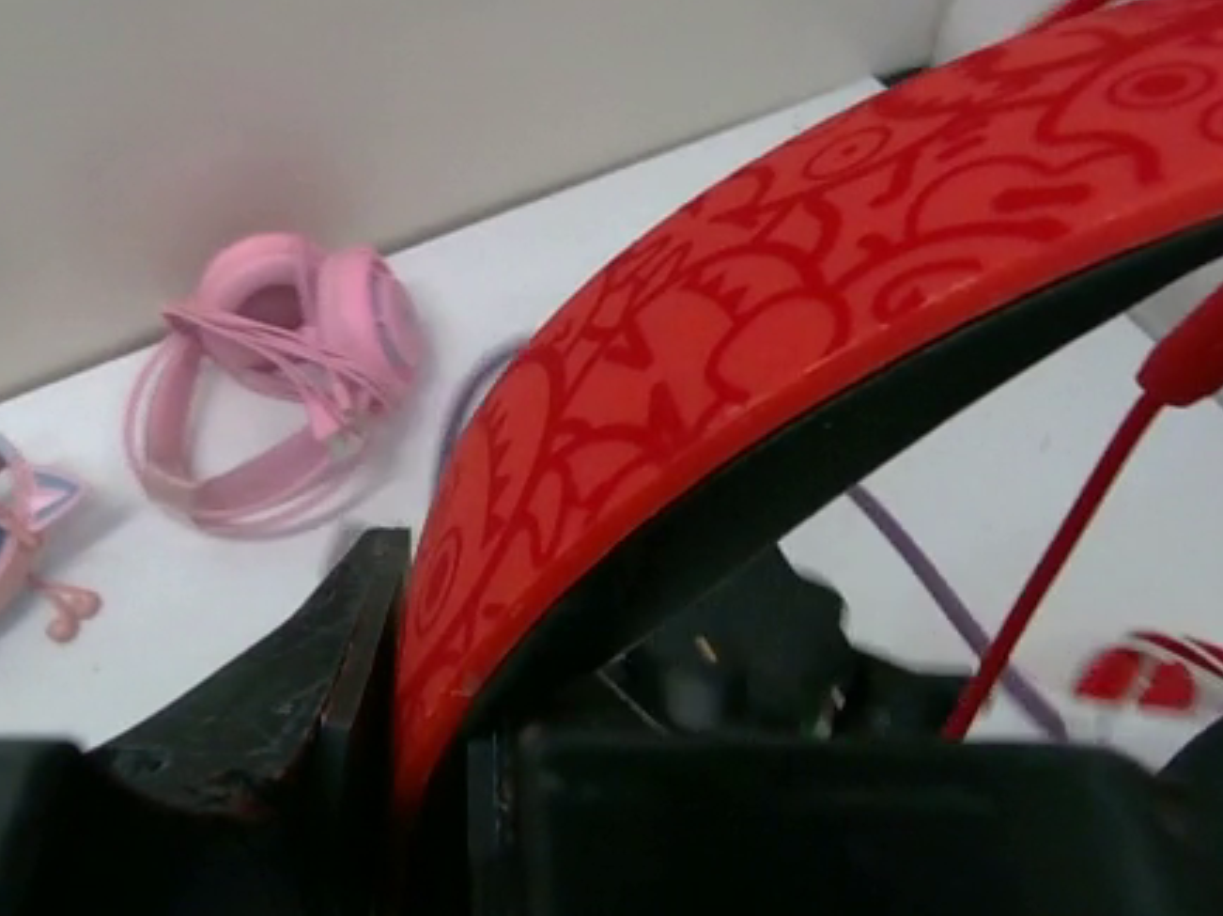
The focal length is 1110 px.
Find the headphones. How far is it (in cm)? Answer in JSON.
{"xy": [311, 328], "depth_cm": 71.8}
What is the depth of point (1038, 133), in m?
0.073
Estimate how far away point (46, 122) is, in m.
0.652
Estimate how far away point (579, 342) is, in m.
0.091
